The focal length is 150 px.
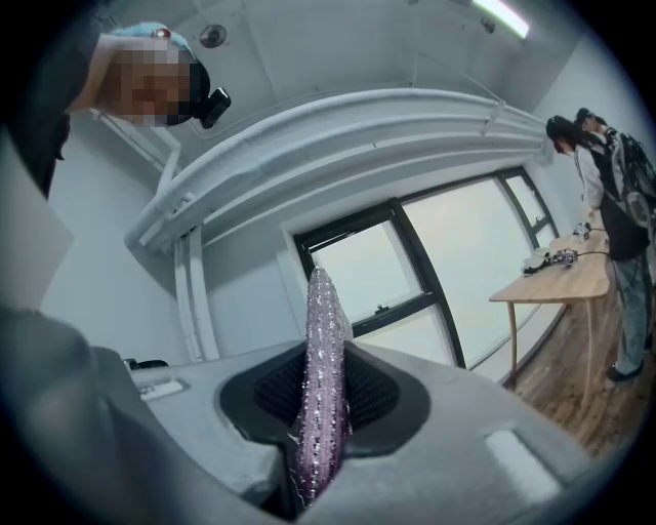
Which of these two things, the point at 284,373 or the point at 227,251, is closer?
the point at 284,373

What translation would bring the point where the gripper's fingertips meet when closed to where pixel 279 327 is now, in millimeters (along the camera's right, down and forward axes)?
(-309, 355, 788)

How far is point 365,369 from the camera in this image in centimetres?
6.9

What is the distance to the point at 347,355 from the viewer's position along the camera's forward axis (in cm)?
8.1

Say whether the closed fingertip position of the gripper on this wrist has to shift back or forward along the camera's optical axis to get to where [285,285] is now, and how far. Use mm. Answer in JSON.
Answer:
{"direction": "forward", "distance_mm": 833}

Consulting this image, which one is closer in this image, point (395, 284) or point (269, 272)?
point (269, 272)

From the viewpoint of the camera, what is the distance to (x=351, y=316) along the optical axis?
121.0cm

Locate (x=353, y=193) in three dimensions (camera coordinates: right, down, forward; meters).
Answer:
(0.161, -0.481, 1.013)

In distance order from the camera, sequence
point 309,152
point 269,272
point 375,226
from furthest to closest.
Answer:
point 375,226
point 269,272
point 309,152

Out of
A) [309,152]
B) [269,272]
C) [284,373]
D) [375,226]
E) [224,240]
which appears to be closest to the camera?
[284,373]

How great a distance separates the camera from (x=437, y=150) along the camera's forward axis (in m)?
1.02

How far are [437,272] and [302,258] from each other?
1.13 metres

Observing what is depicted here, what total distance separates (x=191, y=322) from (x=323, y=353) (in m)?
1.16

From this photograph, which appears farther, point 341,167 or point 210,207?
point 341,167

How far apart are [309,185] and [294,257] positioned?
0.55m

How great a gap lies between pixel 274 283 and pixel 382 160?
121.9 cm

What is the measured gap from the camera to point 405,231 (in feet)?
3.87

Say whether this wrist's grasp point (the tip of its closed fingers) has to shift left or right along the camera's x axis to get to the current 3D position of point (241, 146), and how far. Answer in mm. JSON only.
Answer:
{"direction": "left", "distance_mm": 422}

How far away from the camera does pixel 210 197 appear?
2.479ft

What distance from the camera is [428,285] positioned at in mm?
1090

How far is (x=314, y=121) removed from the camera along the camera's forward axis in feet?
1.98

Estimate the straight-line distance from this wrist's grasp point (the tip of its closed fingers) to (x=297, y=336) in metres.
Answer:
0.88

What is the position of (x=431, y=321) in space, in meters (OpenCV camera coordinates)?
(0.835, 0.489, 1.097)

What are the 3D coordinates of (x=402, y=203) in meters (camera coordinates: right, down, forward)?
(0.654, -0.532, 1.271)

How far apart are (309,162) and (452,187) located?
1.45 meters

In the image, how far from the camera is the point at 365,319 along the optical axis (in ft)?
3.80

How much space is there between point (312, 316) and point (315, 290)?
18mm
